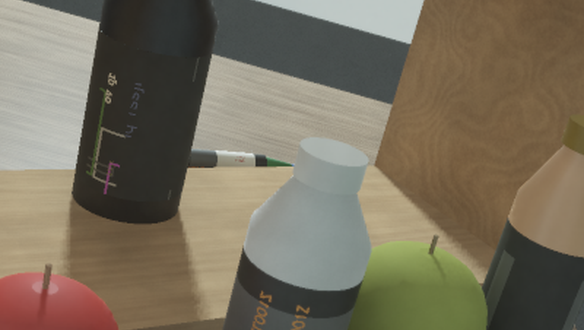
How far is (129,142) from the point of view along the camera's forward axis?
1.684 ft

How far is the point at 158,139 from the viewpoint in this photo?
1.693ft

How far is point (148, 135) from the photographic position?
0.51m

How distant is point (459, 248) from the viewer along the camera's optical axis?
0.62 metres

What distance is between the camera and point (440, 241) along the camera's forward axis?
62.2 centimetres

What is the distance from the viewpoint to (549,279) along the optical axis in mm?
444

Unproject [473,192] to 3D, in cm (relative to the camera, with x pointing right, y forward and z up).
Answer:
(13.3, 64.9, -2.0)

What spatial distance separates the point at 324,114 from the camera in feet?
2.86

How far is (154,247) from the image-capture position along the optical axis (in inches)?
20.14

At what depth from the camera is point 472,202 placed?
65.0cm
